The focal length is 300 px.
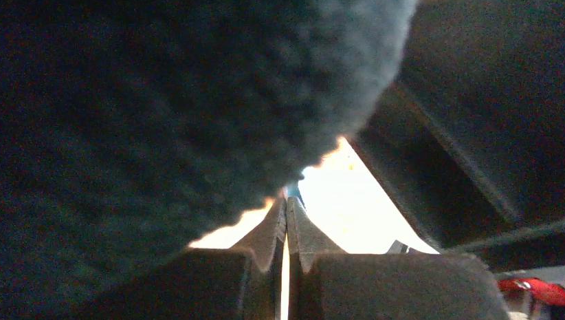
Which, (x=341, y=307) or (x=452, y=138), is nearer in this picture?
(x=341, y=307)

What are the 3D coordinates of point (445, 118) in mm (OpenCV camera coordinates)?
(34, -9, 61)

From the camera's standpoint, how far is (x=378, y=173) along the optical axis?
80 mm

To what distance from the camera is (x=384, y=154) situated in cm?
8.2

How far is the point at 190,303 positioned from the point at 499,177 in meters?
0.06

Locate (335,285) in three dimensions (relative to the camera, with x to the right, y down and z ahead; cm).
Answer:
(0.6, 1.3, 3.1)

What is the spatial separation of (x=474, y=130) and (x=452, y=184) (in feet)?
0.06

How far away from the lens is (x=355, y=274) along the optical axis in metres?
0.03

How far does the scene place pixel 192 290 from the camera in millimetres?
31

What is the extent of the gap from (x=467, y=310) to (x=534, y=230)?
0.123ft

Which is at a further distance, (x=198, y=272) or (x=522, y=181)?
(x=522, y=181)

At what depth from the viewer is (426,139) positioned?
73 mm

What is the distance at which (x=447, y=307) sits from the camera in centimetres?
2.9

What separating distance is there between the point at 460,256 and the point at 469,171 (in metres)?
0.03

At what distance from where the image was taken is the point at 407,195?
0.255 ft

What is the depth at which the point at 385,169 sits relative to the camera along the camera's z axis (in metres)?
0.08

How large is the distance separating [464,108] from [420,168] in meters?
0.02

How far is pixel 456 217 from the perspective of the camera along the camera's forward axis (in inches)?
2.93

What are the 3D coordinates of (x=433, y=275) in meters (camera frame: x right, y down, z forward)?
(0.016, 0.012, 0.031)

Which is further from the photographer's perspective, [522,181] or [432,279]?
[522,181]

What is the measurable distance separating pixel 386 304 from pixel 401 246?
17.36 inches
